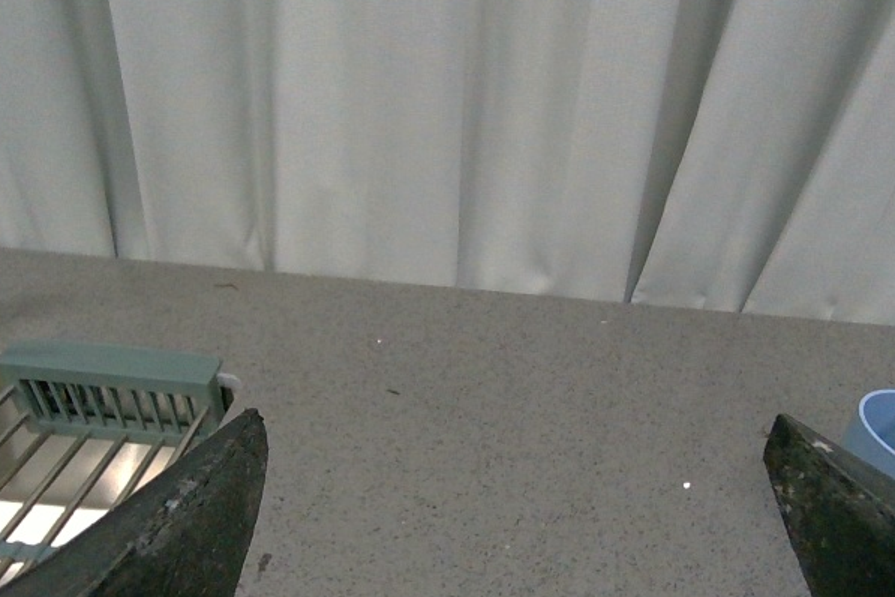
Input: gripper to the blue cup: go left or go right? Format: JSON
Output: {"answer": "right"}
Input: If we only count the gripper's forward direction, how far is the blue cup from the fingertips (millimeters)? Format: JSON
Output: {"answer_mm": 237}
